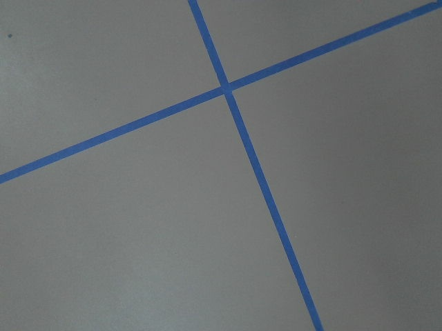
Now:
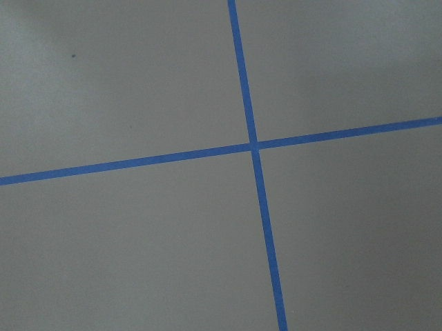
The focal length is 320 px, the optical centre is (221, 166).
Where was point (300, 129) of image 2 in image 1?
[269, 59]
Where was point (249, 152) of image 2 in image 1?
[223, 96]
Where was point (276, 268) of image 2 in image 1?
[273, 202]
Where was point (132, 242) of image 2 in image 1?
[132, 211]
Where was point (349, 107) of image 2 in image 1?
[317, 22]
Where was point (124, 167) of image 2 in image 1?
[102, 141]
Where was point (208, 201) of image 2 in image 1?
[193, 155]
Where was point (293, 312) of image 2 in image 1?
[296, 236]
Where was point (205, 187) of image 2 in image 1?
[187, 142]
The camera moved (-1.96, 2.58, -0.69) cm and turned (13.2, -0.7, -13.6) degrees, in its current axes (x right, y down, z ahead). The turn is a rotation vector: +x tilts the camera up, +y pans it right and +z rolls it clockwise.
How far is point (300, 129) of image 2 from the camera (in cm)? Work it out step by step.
Same point in image 1: (269, 59)
Lens distortion: small
With the camera's turn undone = (269, 59) rotated by (-13.2, 0.7, 13.6) degrees = (285, 149)
Parallax in y = 149 - 129 = 20 px
Pixels from centre = 149 - 166 = -17 px
Depth = (focal length · move down - pixels from centre · move ahead) / parallax = (320 · 2.58 - (-17) · (-0.69)) / 20 = (825.6 - 11.73) / 20 = 813.87 / 20 = 40.7 cm
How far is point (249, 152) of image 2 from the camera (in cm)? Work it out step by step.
Same point in image 1: (223, 96)
Lens distortion: small
With the camera's turn undone = (223, 96) rotated by (-13.2, 0.7, 13.6) degrees = (234, 173)
Parallax in y = 173 - 152 = 21 px
Pixels from centre = 173 - 166 = 7 px
Depth = (focal length · move down - pixels from centre · move ahead) / parallax = (320 · 2.58 - 7 · (-0.69)) / 21 = (825.6 - (-4.83)) / 21 = 830.43 / 21 = 39.5 cm
